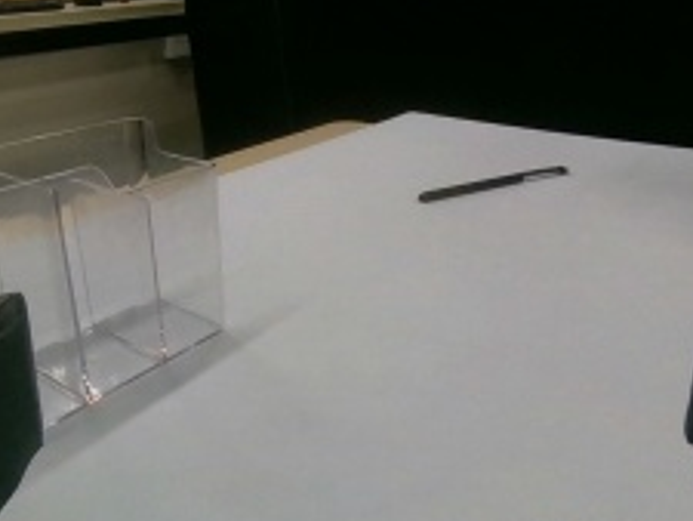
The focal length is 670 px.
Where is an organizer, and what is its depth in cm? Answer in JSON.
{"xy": [66, 217], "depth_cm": 25.1}
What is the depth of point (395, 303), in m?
0.367
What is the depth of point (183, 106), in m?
2.069
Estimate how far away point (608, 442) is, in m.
0.259
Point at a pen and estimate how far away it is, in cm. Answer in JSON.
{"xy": [432, 195], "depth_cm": 51.3}
